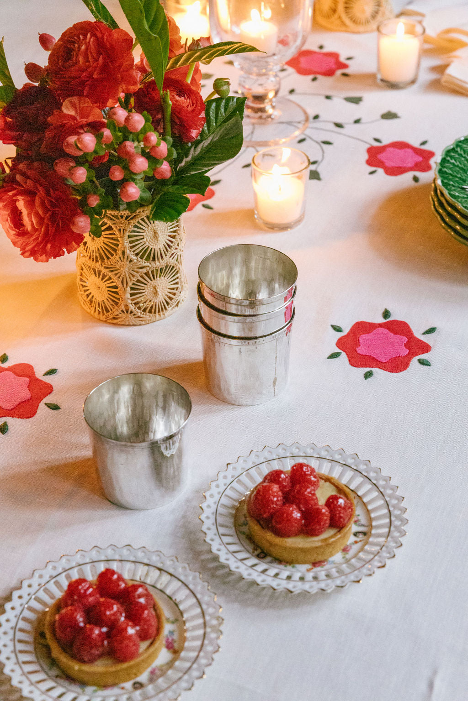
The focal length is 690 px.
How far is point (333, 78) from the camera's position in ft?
4.78

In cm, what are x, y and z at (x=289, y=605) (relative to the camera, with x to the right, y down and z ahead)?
(5, 22, 58)

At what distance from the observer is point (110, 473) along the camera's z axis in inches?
25.0

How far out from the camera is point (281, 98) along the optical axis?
54.1 inches

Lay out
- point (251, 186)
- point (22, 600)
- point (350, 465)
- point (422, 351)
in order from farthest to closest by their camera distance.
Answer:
point (251, 186) → point (422, 351) → point (350, 465) → point (22, 600)

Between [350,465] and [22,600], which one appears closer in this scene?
[22,600]

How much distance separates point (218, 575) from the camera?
1.97 feet

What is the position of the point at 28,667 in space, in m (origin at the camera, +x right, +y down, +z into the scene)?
(-0.15, 0.24, 0.51)

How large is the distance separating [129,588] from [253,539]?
0.13 metres

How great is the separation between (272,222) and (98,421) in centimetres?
49

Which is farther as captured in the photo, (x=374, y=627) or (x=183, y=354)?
(x=183, y=354)

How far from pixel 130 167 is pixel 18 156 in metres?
0.13

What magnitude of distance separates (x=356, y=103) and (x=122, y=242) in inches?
30.3

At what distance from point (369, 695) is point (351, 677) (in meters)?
0.02

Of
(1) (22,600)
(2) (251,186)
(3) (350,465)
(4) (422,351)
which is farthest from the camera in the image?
(2) (251,186)

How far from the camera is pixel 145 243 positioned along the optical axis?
0.81 m

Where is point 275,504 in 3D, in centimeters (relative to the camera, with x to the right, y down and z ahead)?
(4, 13, 58)

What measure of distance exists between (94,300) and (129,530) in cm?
34

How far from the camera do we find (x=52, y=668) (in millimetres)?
514

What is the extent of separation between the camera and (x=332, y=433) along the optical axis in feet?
2.41

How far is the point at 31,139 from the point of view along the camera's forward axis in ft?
2.23

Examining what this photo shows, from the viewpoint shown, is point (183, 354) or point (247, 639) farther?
point (183, 354)

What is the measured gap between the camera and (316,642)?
553mm
